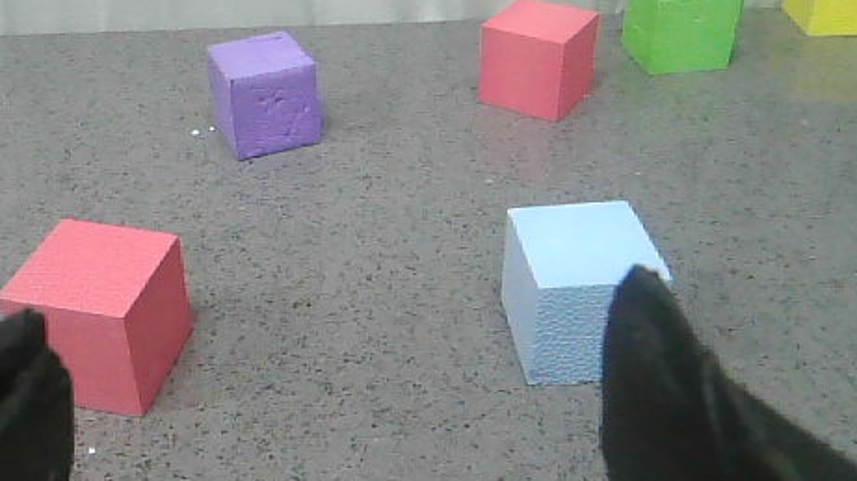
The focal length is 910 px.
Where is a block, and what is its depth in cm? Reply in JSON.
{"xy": [106, 285], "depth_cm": 40.0}
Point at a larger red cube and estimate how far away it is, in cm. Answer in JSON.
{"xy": [540, 43], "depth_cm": 60.5}
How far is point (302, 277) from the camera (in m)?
0.495
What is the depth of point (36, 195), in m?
0.572
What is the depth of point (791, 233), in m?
0.516
